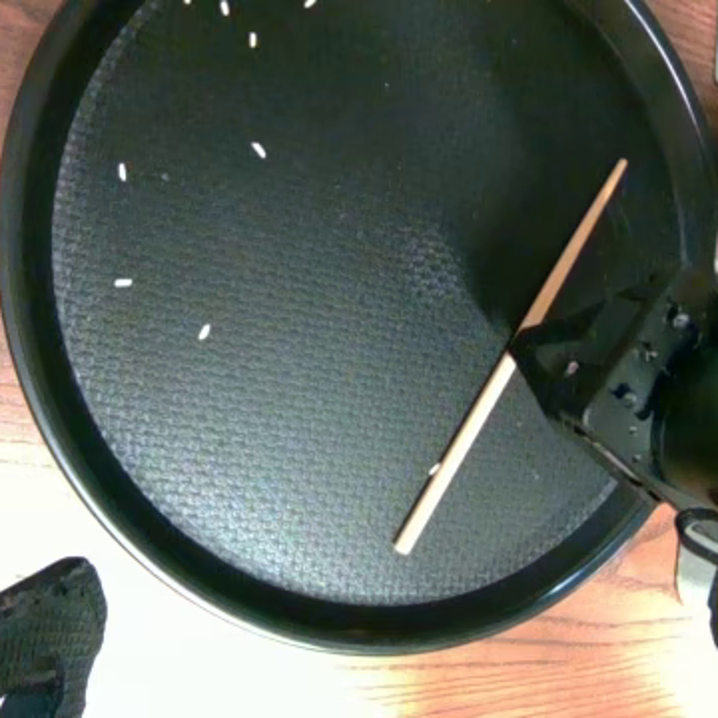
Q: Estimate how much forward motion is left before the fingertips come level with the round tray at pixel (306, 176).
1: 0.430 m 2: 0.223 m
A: 2
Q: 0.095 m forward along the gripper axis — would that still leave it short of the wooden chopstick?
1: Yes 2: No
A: 1
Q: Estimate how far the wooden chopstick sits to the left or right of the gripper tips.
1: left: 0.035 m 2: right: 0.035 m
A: 2
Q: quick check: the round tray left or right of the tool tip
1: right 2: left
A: 2
